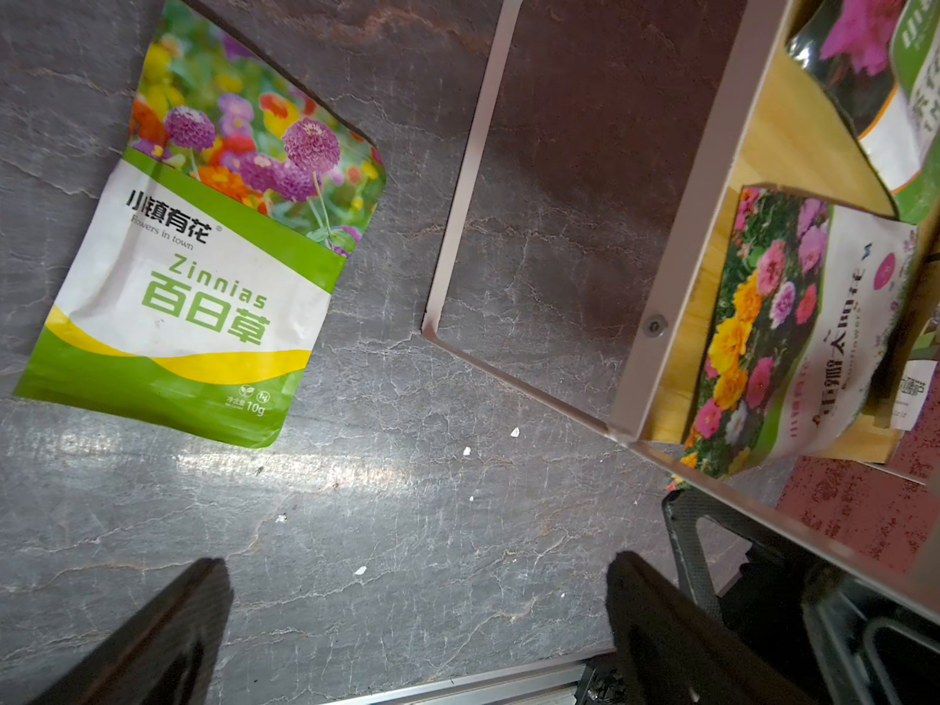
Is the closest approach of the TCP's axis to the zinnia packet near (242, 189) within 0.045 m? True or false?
False.

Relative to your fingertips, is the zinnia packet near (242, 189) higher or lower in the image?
Higher.

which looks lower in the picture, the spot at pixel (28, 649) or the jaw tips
The spot at pixel (28, 649).

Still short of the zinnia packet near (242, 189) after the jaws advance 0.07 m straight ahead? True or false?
True.

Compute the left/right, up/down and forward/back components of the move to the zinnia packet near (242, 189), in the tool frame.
0.086 m to the left, 0.066 m up, 0.145 m forward.

